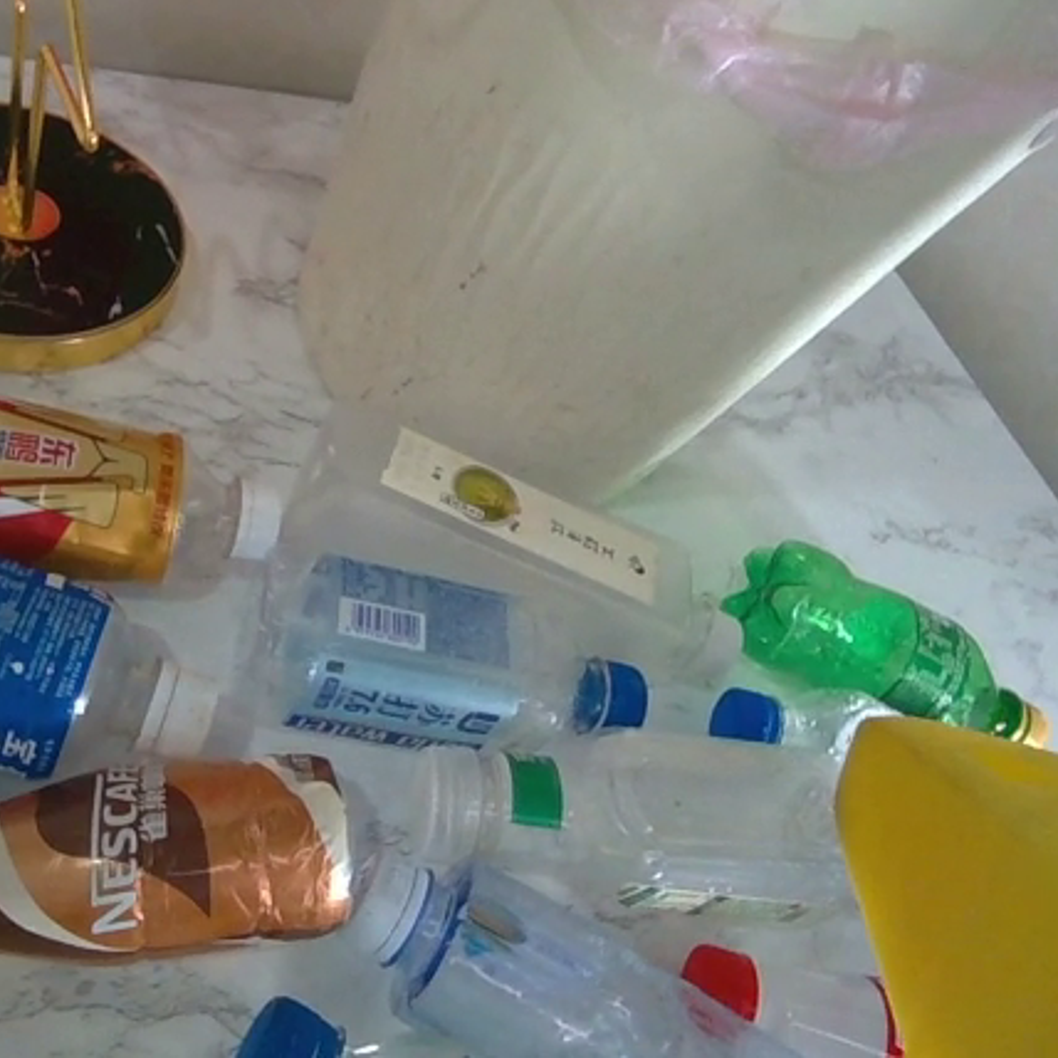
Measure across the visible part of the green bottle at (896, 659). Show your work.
True size ≈ 16.3 cm
Endpoints: (747, 585), (1046, 734)
Size in pixels = √((1046 − 747)² + (734 − 585)²) = 334 px
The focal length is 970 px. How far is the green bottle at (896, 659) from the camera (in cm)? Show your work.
Depth = focal length × true size / size in pixels = 970 × 16.3 / 334 = 47.3 cm
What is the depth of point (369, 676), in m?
0.336
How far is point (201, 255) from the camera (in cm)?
49.6
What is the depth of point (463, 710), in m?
0.348
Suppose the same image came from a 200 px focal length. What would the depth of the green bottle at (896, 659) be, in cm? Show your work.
Depth = focal length × true size / size in pixels = 200 × 16.3 / 334 = 9.8 cm
